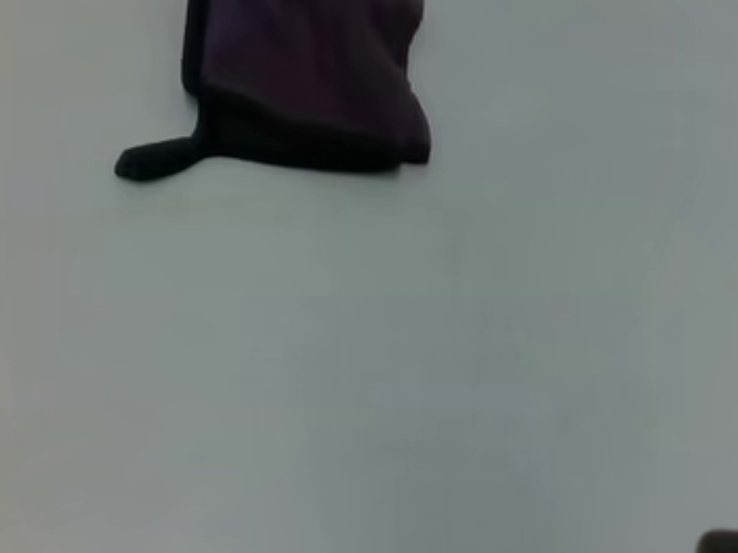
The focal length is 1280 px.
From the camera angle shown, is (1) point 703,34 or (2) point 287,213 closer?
(2) point 287,213

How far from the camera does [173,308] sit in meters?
0.54

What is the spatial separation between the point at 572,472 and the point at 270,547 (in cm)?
12.4

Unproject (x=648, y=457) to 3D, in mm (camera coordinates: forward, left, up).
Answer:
(517, -113, -73)

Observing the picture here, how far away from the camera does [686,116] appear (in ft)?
2.01

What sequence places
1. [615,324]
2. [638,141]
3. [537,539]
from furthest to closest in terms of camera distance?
[638,141] > [615,324] > [537,539]

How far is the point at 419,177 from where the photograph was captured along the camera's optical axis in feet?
1.92

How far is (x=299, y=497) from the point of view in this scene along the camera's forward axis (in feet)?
1.64

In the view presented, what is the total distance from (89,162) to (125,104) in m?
0.04

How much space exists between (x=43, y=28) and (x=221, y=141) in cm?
11.4

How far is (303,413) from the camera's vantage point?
520 millimetres

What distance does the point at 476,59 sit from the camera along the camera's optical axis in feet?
2.05

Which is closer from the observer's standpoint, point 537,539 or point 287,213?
point 537,539

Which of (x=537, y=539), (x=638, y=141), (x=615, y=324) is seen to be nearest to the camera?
(x=537, y=539)

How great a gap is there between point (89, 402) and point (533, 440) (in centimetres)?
18.0

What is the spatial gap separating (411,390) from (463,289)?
55 millimetres

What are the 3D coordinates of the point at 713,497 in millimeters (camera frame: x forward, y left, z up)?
(509, -136, -87)

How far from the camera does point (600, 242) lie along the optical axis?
57.1cm

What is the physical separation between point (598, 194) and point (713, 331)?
82 mm

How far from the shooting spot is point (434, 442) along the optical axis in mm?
516

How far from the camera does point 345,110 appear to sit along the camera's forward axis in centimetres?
58.6

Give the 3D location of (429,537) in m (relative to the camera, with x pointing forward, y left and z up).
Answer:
(0.495, -0.024, -0.101)

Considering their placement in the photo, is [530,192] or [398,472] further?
[530,192]
